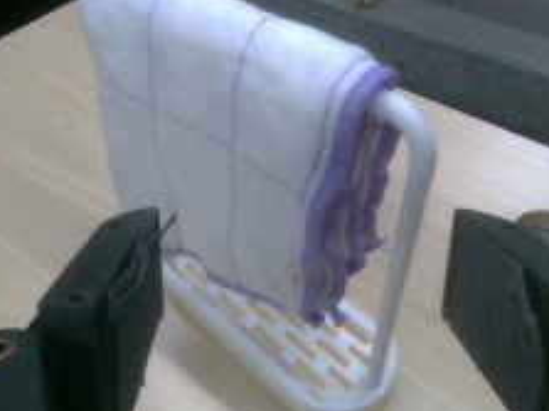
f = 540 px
(1) From the camera, how far is the surface at (43, 331), in centimeters? Use a full sentence.
Solution: The surface at (43, 331) is at a depth of 6.6 cm.
(2) nearer the camera? the surface at (523, 301) or the surface at (540, 129)
Use a full sentence.
Solution: The surface at (523, 301) and the surface at (540, 129) differ in depth, and the closer of them is the surface at (523, 301).
(3) If you measured from the camera, would the surface at (77, 338) or the surface at (176, 50) be closer? Use a full sentence.
Solution: The nearer to the camera, of the surface at (77, 338) and the surface at (176, 50), is the surface at (77, 338).
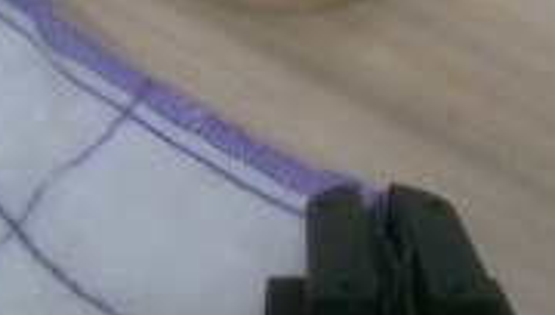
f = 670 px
(4) From the camera, how far is the surface at (72, 50), in centimeters? Use a full sentence.
Solution: The surface at (72, 50) is at a depth of 17.1 cm.
(5) nearer the camera? the surface at (214, 242) or the surface at (229, 81)
Use a full sentence.
Solution: The surface at (214, 242) and the surface at (229, 81) differ in depth, and the closer of them is the surface at (214, 242).
(6) If you measured from the camera, would the surface at (396, 57) or the surface at (513, 245) be closer? Use a full sentence.
Solution: The nearer to the camera, of the surface at (396, 57) and the surface at (513, 245), is the surface at (513, 245).
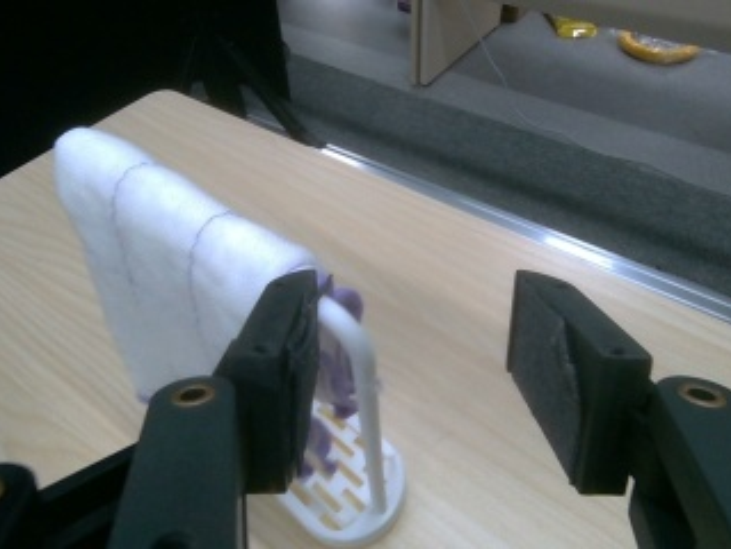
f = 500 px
(7) From the camera, how far is the surface at (348, 454), in centimeters? Use a full sentence.
Solution: The surface at (348, 454) is at a depth of 29.7 cm.
(8) nearer the camera? the surface at (286, 126) or the surface at (282, 353)
Use a full sentence.
Solution: The surface at (286, 126) and the surface at (282, 353) differ in depth, and the closer of them is the surface at (282, 353).
(9) If you measured from the camera, would the surface at (583, 422) or the surface at (343, 495) be closer? Use a full sentence.
Solution: The nearer to the camera, of the surface at (583, 422) and the surface at (343, 495), is the surface at (583, 422).
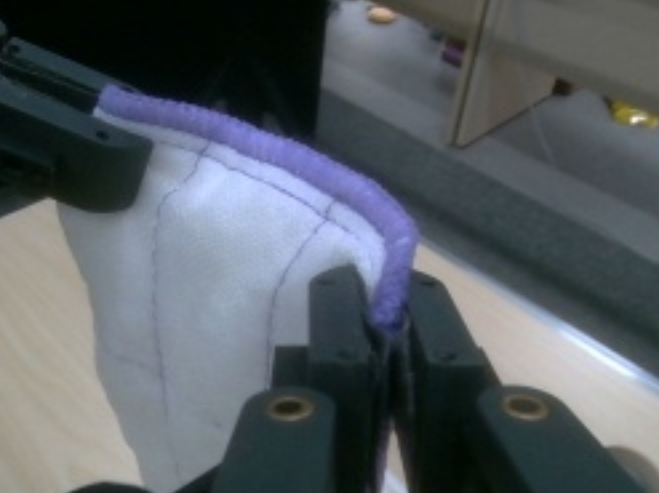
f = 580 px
(10) From the camera, how far is the surface at (6, 331), in centimeters? Use a full sentence.
Solution: The surface at (6, 331) is at a depth of 45.3 cm.
(11) nearer the camera? the surface at (177, 334) or the surface at (465, 419)
Use a full sentence.
Solution: The surface at (177, 334) and the surface at (465, 419) differ in depth, and the closer of them is the surface at (465, 419).
(12) If you measured from the camera, would the surface at (438, 182) or the surface at (436, 406) be closer? Use a full sentence.
Solution: The nearer to the camera, of the surface at (438, 182) and the surface at (436, 406), is the surface at (436, 406).
